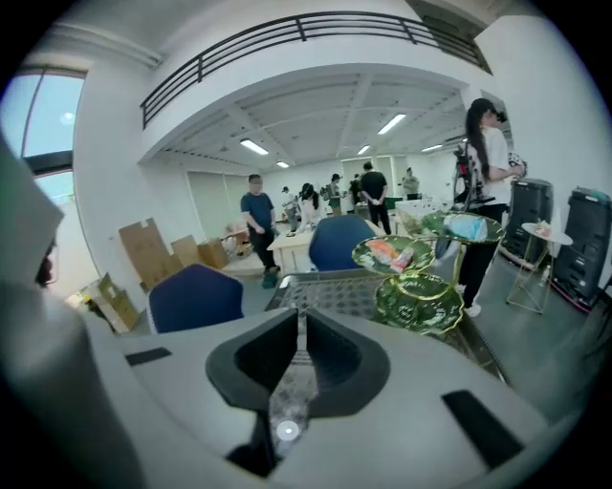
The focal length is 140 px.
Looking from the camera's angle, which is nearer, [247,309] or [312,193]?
[247,309]

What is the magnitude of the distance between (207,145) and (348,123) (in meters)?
3.40

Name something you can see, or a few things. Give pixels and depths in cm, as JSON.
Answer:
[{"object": "dishes", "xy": [393, 253], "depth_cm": 31.9}]

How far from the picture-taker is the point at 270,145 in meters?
3.84

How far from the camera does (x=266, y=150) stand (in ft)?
11.11

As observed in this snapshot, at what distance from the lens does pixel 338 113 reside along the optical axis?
8.134ft

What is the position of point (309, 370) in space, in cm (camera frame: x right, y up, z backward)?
(1.1, -30.0, -26.4)

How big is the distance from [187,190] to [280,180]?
3724 mm

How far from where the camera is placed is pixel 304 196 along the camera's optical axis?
2059 millimetres

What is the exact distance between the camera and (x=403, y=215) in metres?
1.31

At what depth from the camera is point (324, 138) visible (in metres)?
3.98

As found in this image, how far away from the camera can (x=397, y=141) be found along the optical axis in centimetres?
424.7

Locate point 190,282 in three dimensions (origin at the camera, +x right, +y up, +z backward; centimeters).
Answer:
(-49.4, -18.5, -51.7)

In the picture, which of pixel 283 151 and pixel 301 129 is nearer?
pixel 301 129

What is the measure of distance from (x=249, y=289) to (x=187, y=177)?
324.6 centimetres

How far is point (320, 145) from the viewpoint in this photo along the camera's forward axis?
4561mm

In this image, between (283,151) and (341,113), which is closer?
(341,113)

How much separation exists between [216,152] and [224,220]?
6.775ft
